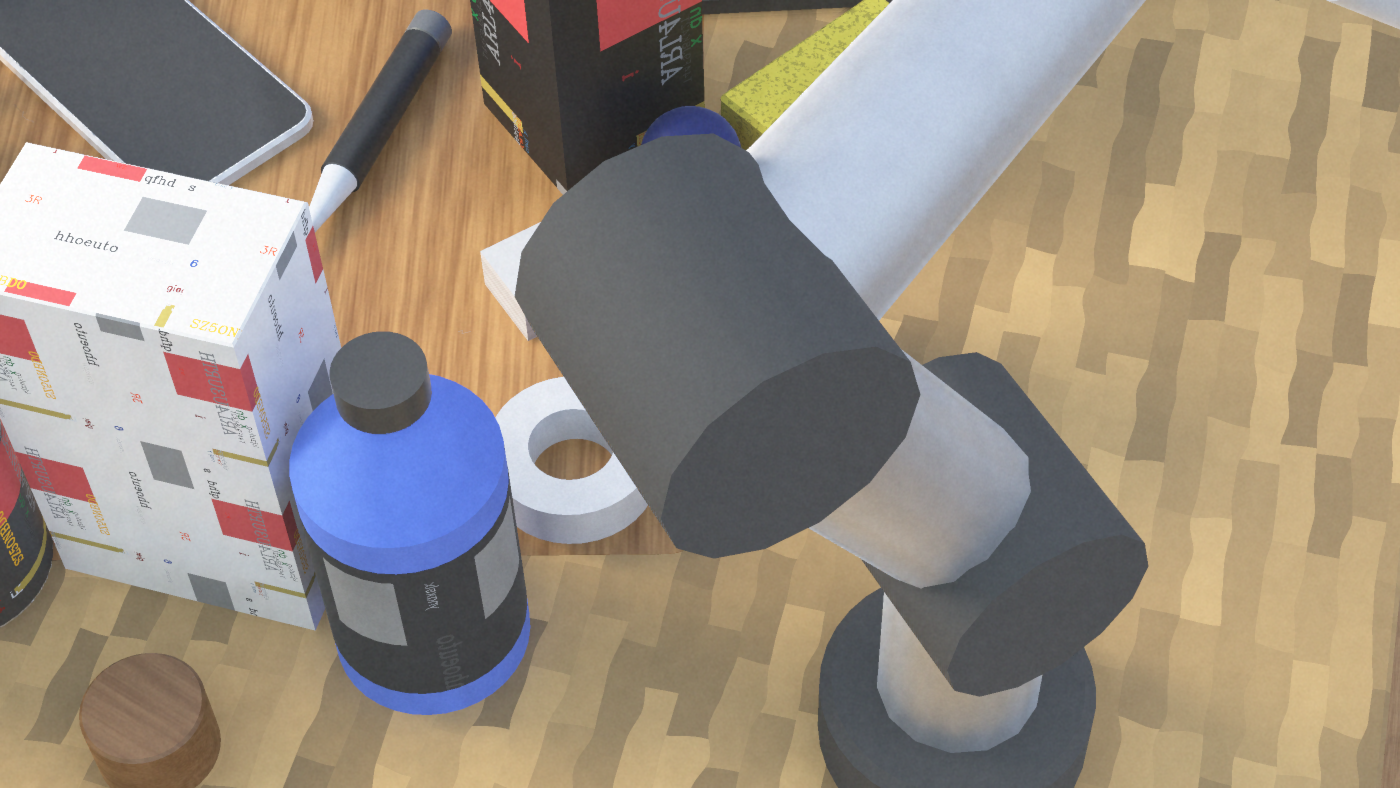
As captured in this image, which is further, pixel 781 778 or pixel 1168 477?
pixel 1168 477

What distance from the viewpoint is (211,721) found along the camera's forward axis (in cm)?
82.2

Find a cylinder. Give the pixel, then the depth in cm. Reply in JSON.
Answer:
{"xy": [150, 723], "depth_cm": 80.8}

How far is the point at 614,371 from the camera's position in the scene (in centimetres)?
56.2

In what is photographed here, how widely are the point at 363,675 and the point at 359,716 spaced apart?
1.8 cm

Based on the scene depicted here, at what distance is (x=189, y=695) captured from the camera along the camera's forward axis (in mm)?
814

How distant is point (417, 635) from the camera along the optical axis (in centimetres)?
79.9

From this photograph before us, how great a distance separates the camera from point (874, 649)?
0.814 meters

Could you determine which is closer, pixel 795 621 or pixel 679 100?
pixel 795 621

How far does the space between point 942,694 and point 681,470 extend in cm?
24.2

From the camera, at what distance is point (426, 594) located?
780 mm

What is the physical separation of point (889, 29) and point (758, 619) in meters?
0.282

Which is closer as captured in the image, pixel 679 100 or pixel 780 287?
pixel 780 287

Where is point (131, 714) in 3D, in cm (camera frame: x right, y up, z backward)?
(-19.1, -10.8, -81.0)

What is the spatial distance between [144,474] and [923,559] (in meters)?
0.284

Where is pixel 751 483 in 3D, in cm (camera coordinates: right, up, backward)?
(1.2, -2.1, -56.8)

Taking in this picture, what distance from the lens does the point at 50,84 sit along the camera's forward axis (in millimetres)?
1017

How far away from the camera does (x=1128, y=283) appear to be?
951 mm
